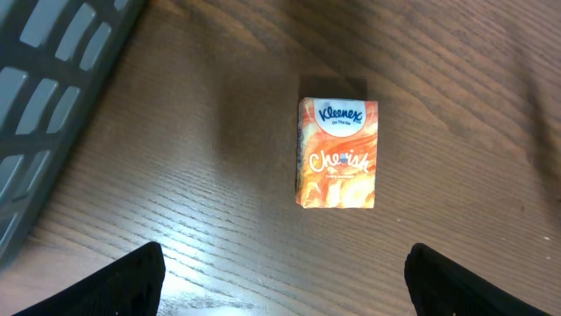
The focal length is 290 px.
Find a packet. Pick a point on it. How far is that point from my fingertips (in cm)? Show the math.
Where the fingertips would meet: at (279, 259), depth ≈ 9.5 cm
Packet: at (337, 122), depth ≈ 19.0 cm
Forward = object depth − fingertip depth = 19.0 − 9.5 = 9.5 cm
Right of the fingertips ≈ 3.8 cm
Down from the fingertips ≈ -5.8 cm
Distance = √(forward² + right² + down²) = √(9.5² + 3.8² + (-5.8)²) = 11.8 cm
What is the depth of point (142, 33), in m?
0.20
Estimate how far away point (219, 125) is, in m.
0.21
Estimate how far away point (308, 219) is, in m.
0.22
